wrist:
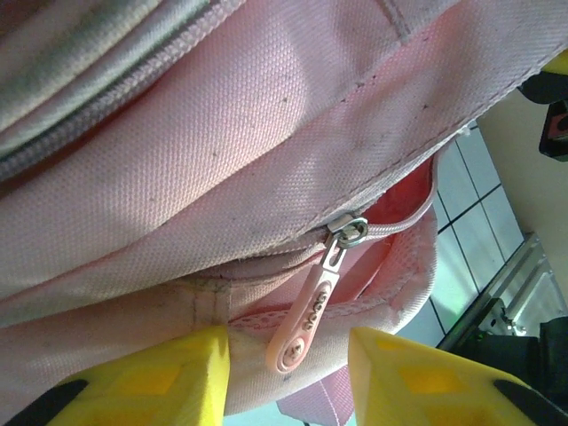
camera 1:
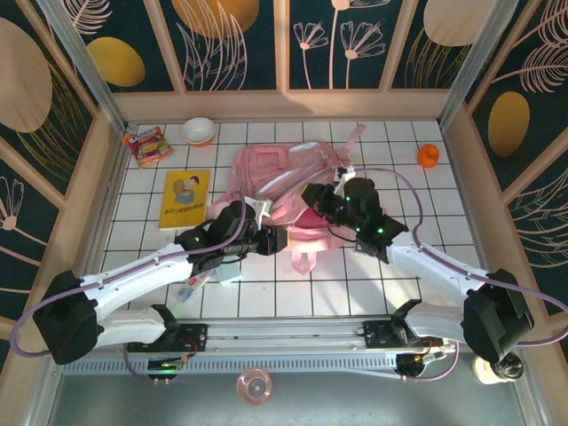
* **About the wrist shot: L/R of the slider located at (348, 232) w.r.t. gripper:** right
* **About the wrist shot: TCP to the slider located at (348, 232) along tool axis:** 10 mm
